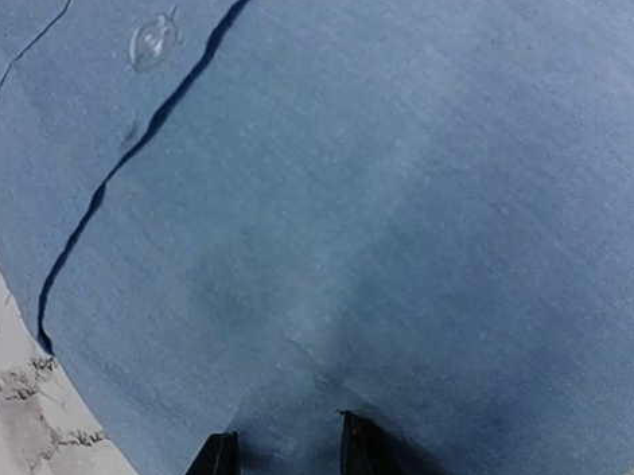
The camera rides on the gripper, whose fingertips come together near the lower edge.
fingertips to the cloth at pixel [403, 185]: 6.3 centimetres.
